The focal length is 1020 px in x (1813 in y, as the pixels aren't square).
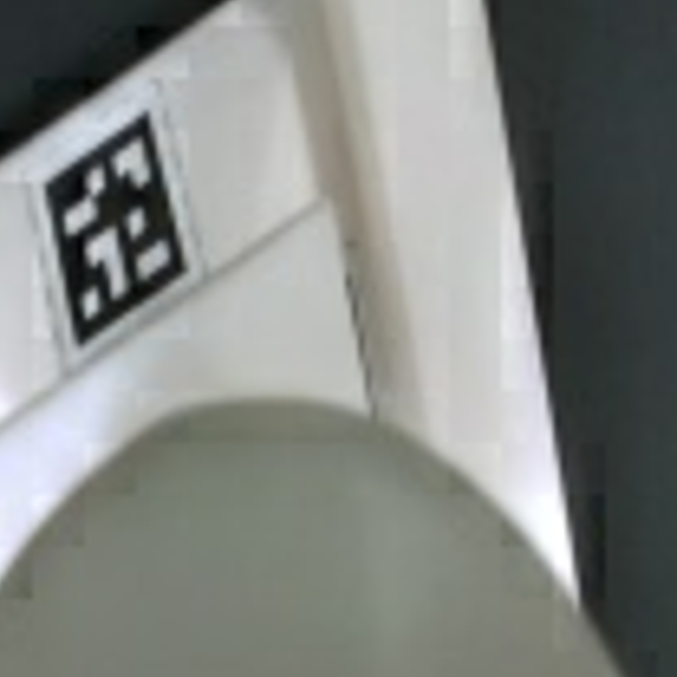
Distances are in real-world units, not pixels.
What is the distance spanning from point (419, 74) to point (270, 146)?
0.085ft

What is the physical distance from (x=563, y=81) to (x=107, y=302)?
0.09m

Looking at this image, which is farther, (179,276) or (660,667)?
(660,667)

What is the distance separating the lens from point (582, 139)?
0.685 ft

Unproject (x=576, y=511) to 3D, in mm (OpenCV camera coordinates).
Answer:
(48, 20, 216)

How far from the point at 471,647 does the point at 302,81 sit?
11.7 centimetres

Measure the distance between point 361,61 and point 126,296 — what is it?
4.3cm

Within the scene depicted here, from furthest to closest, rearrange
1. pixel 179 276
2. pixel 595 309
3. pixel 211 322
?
pixel 595 309
pixel 179 276
pixel 211 322

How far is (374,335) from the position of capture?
0.19 m

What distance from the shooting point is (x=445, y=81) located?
0.552 ft

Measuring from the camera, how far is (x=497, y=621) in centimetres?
7.5

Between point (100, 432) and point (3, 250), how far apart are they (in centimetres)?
5.1

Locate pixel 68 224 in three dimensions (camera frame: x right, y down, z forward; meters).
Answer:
(-0.045, -0.011, 0.171)

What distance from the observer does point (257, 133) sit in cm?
17.5

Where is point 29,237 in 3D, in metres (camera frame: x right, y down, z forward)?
(-0.052, -0.010, 0.170)

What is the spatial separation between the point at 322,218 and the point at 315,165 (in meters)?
0.05

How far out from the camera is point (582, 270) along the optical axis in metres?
0.21

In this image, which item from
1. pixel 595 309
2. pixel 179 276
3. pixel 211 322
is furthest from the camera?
pixel 595 309

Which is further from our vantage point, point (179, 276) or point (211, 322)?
point (179, 276)

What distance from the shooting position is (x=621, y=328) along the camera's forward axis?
21.5 centimetres

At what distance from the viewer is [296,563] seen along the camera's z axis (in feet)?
0.24

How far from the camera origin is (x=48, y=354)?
0.17 metres

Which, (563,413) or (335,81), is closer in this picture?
(335,81)
